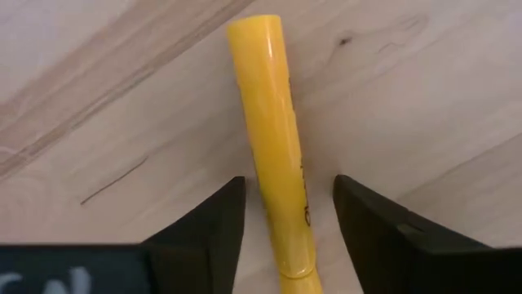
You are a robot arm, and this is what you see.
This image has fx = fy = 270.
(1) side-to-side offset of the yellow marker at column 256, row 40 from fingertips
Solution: 1.1 cm left.
